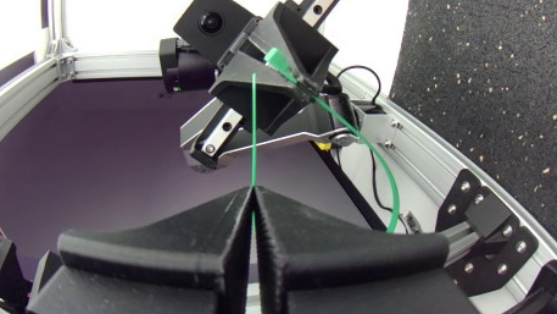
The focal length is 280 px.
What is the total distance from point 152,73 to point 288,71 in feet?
2.246

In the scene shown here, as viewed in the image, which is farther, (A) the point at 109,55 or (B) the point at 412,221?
(A) the point at 109,55

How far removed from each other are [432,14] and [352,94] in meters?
0.255

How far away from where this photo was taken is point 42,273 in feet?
0.377

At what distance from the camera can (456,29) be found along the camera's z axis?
0.314 m

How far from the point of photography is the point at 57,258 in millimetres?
132

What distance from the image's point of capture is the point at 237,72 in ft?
0.459

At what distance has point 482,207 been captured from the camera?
25.7 centimetres

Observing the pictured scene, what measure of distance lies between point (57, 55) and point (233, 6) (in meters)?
0.674

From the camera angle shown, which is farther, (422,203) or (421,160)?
(422,203)

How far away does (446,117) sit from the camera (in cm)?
36.3

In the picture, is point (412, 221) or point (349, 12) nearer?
point (412, 221)

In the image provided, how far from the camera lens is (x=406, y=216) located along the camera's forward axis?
1.556 ft

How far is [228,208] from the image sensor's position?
78 millimetres

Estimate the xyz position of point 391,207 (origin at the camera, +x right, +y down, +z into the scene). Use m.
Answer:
(0.226, 0.104, 0.517)

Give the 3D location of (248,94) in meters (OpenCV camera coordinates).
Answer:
(-0.018, -0.037, 0.163)

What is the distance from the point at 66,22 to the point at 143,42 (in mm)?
253

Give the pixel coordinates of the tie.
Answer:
(252, 139)
